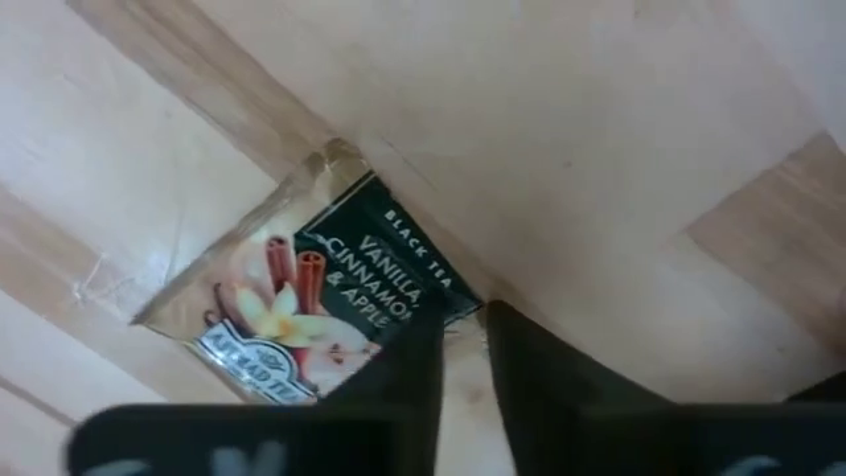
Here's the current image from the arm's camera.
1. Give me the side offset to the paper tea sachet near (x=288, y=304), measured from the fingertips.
Left 0.047 m.
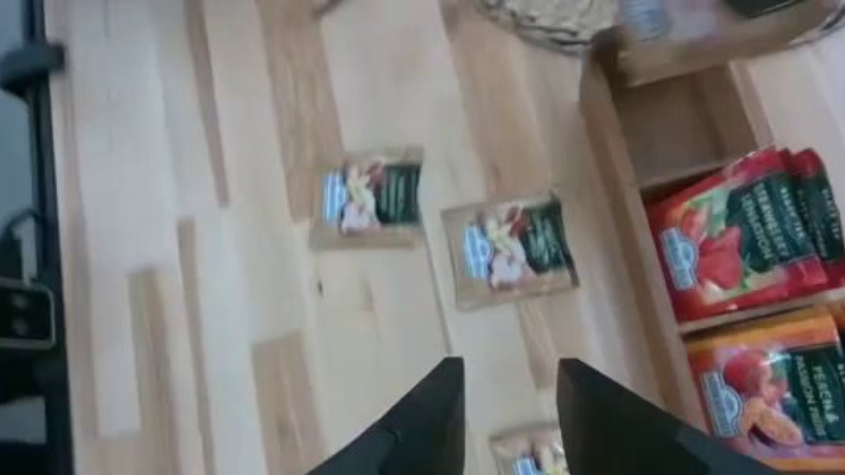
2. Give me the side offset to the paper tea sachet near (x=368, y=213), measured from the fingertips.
Left 0.073 m.
